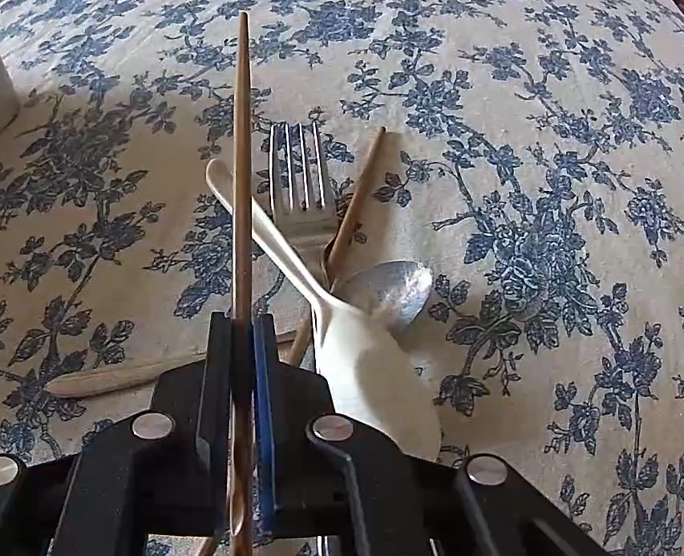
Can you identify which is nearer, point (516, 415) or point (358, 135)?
point (516, 415)

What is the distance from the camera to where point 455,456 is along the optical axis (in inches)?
6.17

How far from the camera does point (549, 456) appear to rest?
0.518 ft

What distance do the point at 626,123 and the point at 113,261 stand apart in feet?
0.98

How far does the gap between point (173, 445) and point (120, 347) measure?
0.346 ft

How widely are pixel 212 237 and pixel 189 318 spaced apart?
3.9cm

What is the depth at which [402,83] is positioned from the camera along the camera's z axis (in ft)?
0.87

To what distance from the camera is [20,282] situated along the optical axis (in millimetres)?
178

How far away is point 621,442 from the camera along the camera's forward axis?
6.30 inches

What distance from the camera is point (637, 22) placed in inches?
14.03

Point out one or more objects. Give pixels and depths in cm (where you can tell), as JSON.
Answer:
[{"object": "brown chopstick", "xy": [241, 148]}, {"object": "white spoon", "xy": [356, 356], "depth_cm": 15.3}, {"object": "metal fork", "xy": [302, 180], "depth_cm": 21.9}]

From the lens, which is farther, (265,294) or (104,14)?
(104,14)

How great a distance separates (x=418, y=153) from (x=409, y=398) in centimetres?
12.8

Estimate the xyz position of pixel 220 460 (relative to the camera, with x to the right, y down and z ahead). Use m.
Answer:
(-0.019, 0.031, 0.077)

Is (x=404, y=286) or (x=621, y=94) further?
(x=621, y=94)

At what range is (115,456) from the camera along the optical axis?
6.9 cm

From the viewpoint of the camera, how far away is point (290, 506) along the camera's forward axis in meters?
0.07

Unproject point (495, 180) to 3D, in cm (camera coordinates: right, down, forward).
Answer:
(7.5, -4.4, 22.7)
